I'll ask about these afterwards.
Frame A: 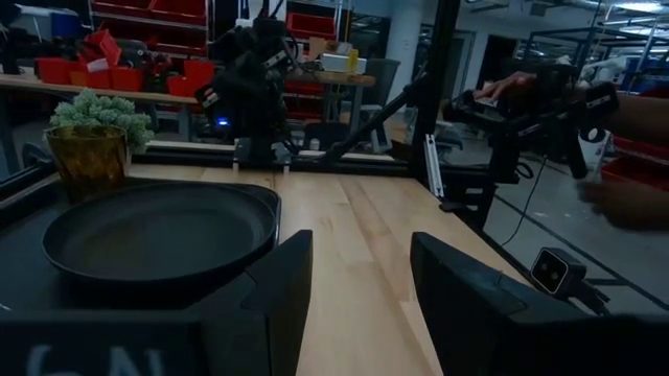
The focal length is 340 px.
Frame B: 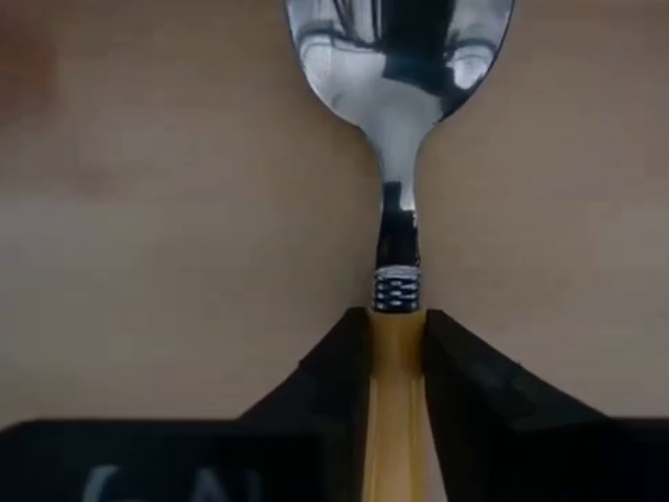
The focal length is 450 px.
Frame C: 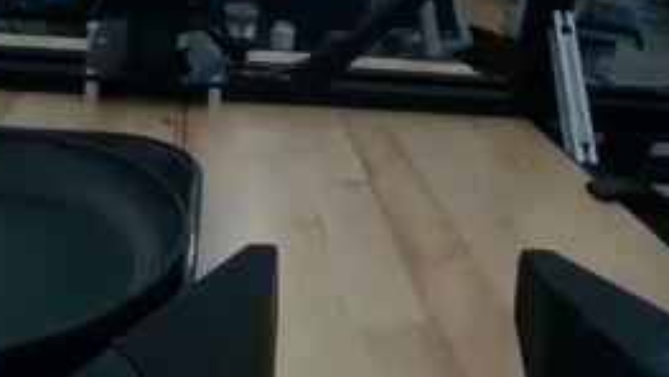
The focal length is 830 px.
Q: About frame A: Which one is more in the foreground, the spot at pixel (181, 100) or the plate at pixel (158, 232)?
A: The plate at pixel (158, 232)
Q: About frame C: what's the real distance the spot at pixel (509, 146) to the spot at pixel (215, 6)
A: Around 29.6 centimetres
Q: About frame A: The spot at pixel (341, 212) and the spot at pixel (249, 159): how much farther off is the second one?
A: Around 14.3 centimetres
